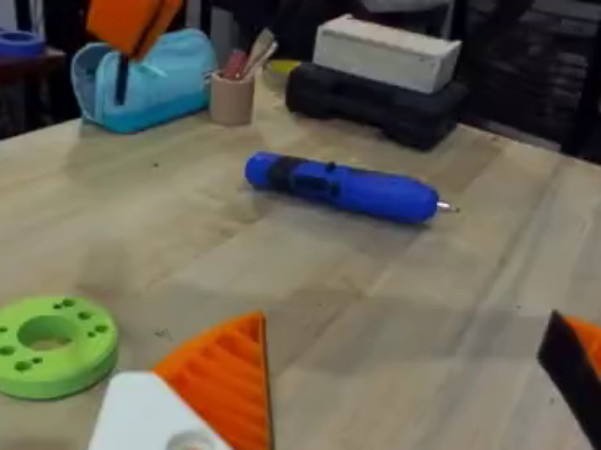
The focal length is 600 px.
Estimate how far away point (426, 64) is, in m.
0.81
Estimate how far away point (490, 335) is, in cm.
48.0
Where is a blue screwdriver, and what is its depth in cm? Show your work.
Position in the image: (342, 186)
Endpoints: (247, 164), (439, 208)
Size in the image = √((439 − 247)² + (208 − 164)²) = 197 px
Physical size ≈ 20.7 cm
Distance from the camera = focal length × physical size ÷ size in the image = 600 × 20.7 ÷ 197 = 63.0 cm
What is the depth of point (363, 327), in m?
0.47
